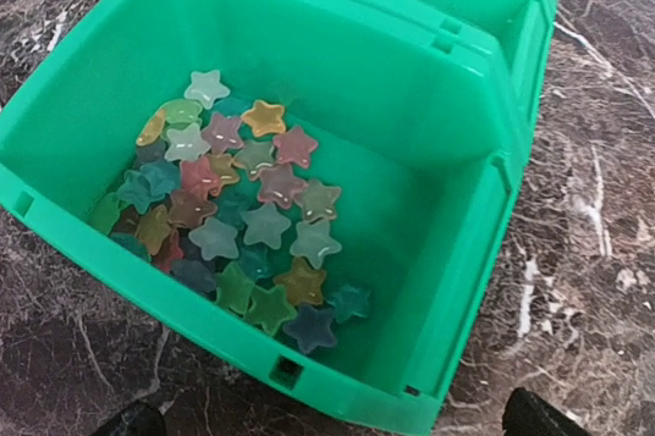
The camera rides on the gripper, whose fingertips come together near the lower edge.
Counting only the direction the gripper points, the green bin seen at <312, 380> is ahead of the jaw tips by 0.6 centimeters.
